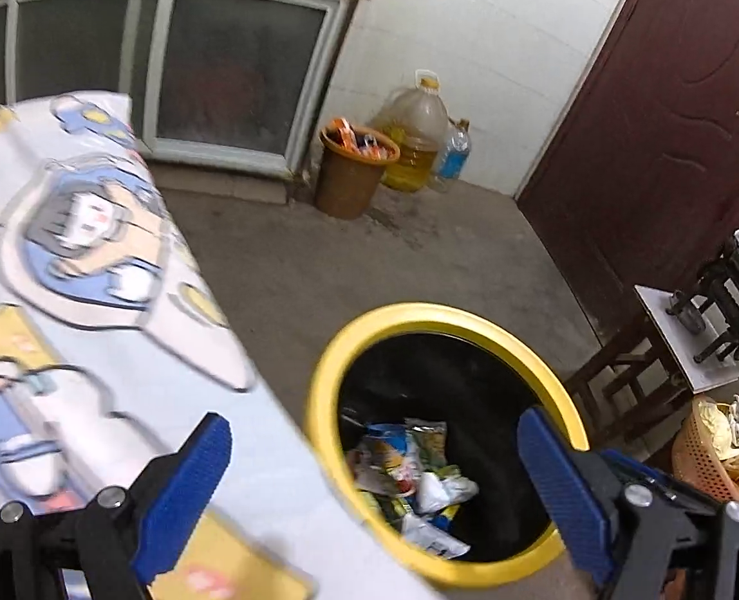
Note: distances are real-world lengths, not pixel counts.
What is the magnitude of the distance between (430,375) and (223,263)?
0.77m

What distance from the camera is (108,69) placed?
82.0 cm

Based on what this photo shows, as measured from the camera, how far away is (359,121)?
1.64 meters

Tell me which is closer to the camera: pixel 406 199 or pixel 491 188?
pixel 406 199

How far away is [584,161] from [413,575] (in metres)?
1.81

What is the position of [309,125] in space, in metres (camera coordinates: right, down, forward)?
(-0.176, -0.514, 1.077)

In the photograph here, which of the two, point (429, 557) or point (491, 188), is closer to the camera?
point (429, 557)

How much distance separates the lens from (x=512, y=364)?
0.40m

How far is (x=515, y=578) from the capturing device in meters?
0.21

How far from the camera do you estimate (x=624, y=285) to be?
1.27 meters

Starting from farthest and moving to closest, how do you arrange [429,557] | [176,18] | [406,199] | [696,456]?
[406,199], [176,18], [696,456], [429,557]

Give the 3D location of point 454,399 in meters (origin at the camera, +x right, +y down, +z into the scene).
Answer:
(0.100, 0.118, 0.449)

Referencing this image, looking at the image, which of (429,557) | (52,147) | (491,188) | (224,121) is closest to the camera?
(429,557)

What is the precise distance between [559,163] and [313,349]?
1.52 meters

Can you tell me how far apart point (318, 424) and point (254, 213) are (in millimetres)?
1065

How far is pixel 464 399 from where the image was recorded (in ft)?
1.46

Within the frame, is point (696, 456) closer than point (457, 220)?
Yes

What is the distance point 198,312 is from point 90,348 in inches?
3.31

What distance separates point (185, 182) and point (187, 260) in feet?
3.32

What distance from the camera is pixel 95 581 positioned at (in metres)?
0.04

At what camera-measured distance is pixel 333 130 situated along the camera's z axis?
1.19m

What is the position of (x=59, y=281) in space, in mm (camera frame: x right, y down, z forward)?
(-213, -14, 211)

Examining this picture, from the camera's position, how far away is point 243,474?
18.2cm
